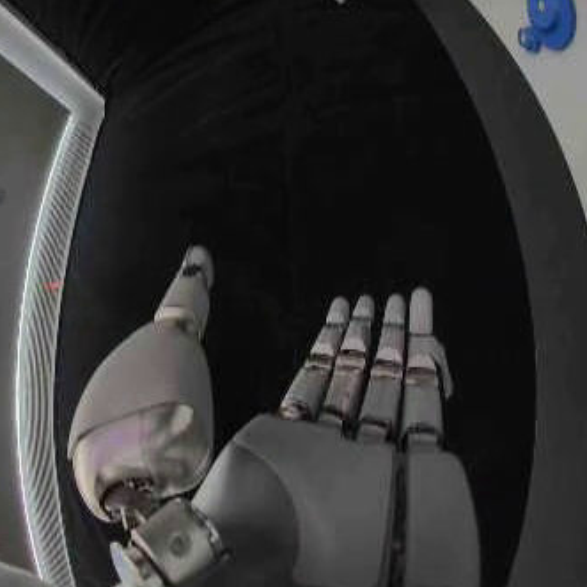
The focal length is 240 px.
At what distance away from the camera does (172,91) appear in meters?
0.974

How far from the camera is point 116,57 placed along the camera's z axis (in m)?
1.122

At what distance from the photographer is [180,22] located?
3.446 ft

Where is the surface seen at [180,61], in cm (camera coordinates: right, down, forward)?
(-61.1, -104.2, 100.4)

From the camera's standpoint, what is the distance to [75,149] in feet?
4.052

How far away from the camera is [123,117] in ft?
3.807

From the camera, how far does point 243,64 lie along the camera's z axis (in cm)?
81.8

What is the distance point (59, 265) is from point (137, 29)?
4.643ft

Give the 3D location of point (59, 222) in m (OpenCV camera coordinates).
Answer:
(-1.645, -0.388, 1.168)

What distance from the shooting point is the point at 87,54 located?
1004mm

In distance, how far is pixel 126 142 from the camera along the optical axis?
107.7 cm

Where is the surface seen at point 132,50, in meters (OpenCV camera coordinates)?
(-1.116, -1.390, 1.122)

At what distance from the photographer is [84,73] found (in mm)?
1132
